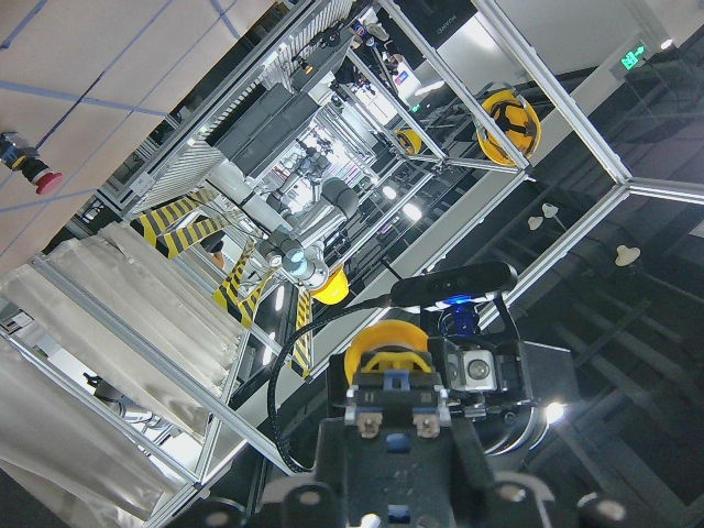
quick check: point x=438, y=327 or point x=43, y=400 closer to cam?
point x=438, y=327
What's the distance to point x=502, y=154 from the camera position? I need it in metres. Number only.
1.94
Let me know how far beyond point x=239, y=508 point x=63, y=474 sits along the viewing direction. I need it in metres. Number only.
2.09
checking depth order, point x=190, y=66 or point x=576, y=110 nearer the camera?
point x=190, y=66
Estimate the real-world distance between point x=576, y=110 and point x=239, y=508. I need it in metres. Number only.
1.32
